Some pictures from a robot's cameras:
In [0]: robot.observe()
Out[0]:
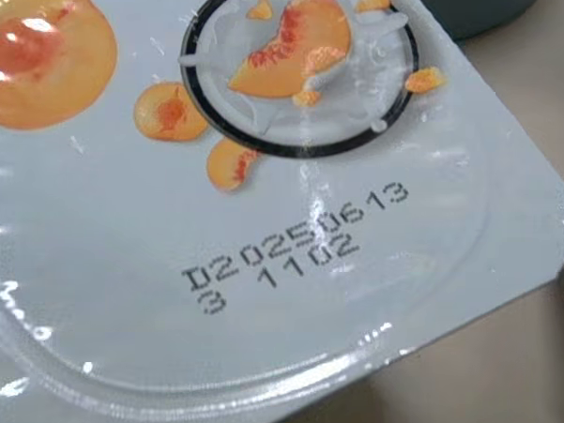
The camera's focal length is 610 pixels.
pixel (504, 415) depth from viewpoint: 11.8 centimetres.
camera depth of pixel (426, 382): 12.0 centimetres.
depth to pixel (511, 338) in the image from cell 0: 12.6 centimetres.
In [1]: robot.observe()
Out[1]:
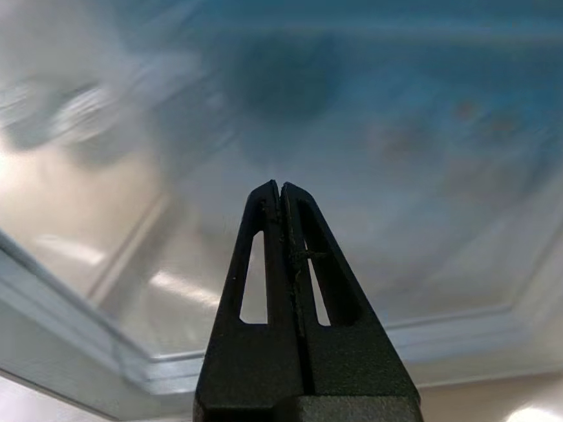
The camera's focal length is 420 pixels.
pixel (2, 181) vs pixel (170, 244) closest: Pixel (170, 244).
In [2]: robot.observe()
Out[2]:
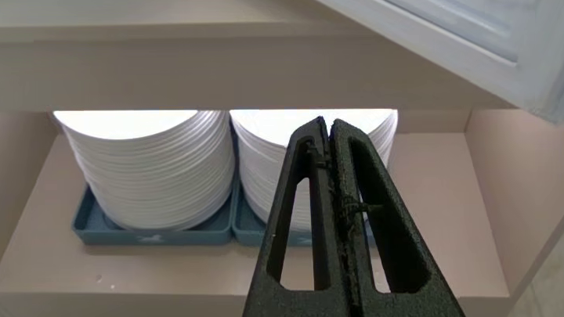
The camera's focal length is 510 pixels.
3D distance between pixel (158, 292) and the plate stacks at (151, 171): 20.5 centimetres.
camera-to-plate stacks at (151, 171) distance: 73.6 centimetres.
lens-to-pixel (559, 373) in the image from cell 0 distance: 12.3 centimetres.
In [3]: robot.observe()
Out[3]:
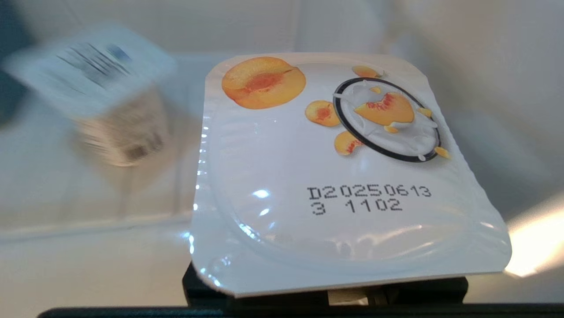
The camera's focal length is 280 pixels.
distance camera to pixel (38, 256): 17.6 centimetres.
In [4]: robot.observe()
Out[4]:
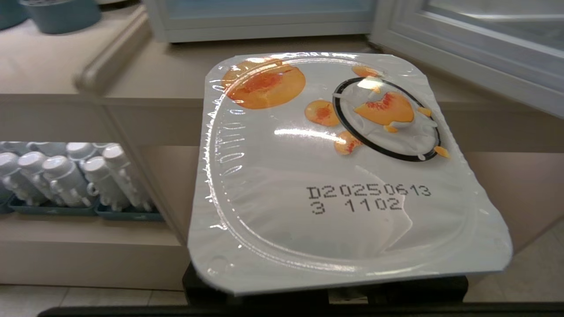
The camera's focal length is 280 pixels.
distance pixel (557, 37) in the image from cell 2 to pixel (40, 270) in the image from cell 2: 82.7 centimetres.
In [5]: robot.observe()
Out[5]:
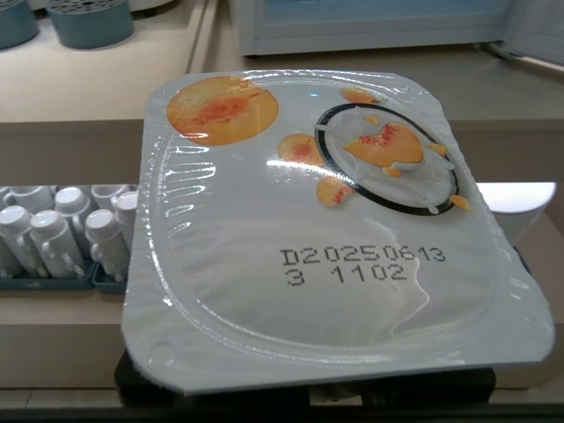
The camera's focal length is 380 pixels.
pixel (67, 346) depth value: 84.8 centimetres.
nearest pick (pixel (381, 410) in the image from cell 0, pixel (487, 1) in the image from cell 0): Pixel (381, 410) in the image from cell 0.
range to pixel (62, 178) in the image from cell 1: 59.4 centimetres.
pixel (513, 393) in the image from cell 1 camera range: 34.8 centimetres.
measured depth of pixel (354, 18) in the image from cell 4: 46.7 centimetres.
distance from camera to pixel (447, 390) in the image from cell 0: 12.0 centimetres.
